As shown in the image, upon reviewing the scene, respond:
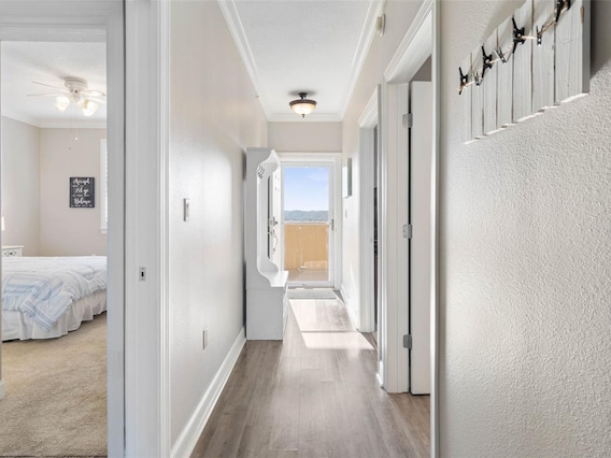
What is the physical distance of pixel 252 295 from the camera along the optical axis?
3.90m

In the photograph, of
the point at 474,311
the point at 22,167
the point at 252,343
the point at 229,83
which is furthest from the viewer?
the point at 22,167

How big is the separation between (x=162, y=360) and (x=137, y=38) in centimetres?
127

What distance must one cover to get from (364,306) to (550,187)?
3352mm

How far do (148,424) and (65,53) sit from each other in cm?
395

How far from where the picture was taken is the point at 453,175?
1468mm

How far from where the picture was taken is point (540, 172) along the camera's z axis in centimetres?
95

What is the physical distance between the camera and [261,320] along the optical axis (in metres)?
3.91

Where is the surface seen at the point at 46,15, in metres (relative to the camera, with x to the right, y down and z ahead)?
(-1.18, -0.97, 1.85)

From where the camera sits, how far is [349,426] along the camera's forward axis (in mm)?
2220

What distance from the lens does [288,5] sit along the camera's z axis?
3.02 meters

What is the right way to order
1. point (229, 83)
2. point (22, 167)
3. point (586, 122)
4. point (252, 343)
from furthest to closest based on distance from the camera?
point (22, 167) > point (252, 343) > point (229, 83) > point (586, 122)

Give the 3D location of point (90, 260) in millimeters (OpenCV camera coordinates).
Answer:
(-2675, 396, 5071)

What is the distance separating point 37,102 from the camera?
18.7ft

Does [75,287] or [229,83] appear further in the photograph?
[75,287]

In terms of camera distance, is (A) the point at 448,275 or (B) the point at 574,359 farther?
(A) the point at 448,275

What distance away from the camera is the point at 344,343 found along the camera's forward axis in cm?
375

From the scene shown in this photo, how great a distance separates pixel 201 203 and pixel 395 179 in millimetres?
1213

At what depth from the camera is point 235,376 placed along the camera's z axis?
9.67 feet

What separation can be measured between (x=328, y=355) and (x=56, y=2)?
293cm

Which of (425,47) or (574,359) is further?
(425,47)

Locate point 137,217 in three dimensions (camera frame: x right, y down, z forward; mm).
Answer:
(-662, -44, 1601)

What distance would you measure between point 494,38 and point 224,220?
2.30 m
